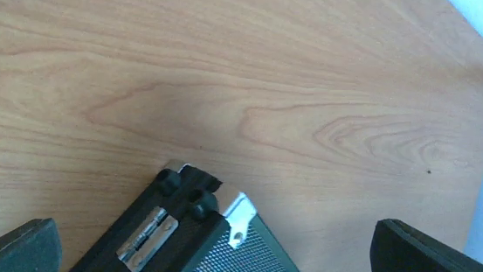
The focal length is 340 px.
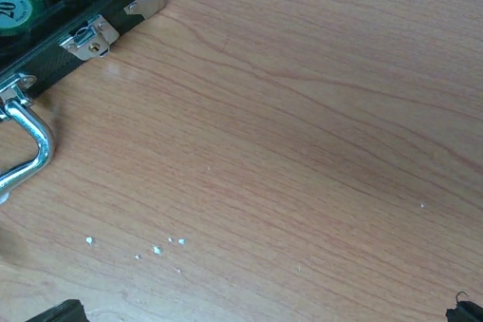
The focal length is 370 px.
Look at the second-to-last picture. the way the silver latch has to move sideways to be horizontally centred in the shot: right.
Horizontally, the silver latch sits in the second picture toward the left.
